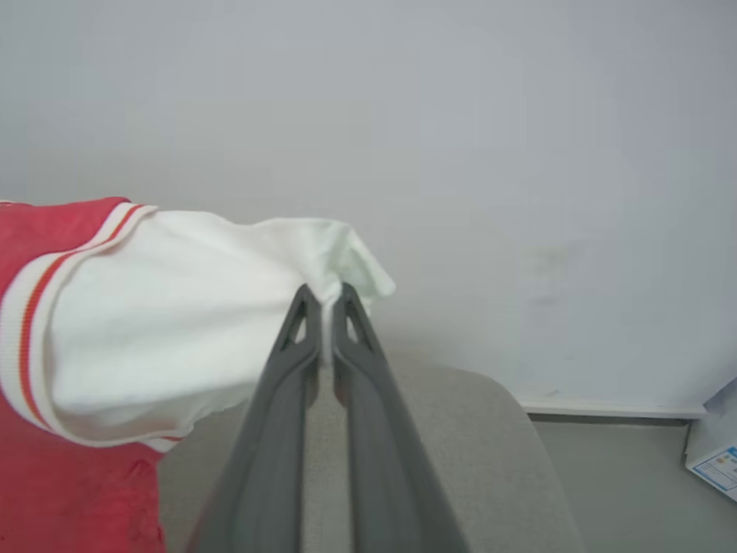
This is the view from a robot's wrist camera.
**Question:** What's the depth of point [525, 480] in this frame?
**Answer:** 44.0 cm

**Question:** In this picture, how far from the camera is point [406, 127]?
**Answer:** 46.0 cm

**Question:** how far behind point [422, 19], depth-wise, is point [707, 491]?
**Answer:** 34.9 cm

